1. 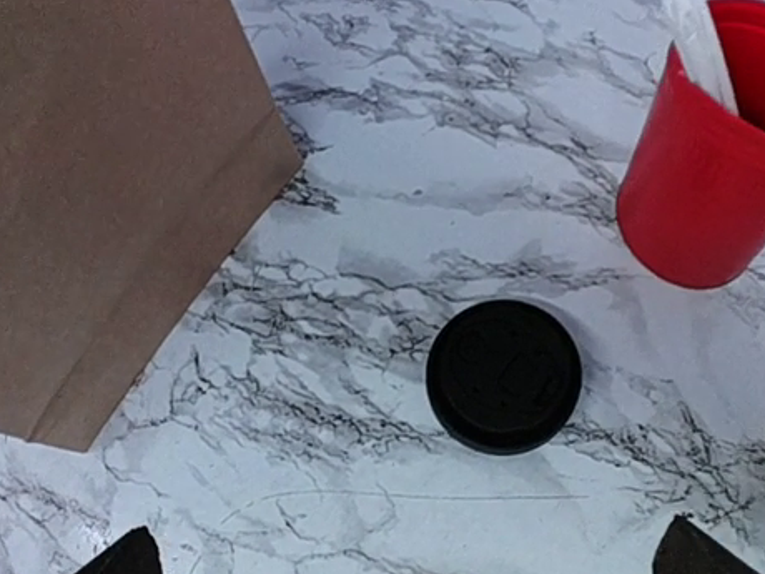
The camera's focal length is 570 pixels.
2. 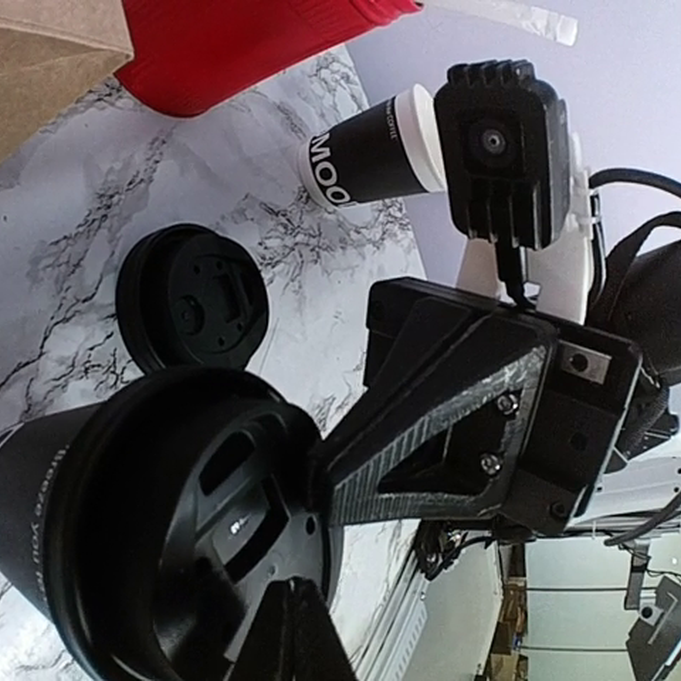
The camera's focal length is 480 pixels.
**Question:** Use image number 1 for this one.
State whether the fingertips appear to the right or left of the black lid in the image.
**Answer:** left

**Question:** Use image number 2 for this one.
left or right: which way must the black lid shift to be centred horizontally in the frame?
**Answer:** right

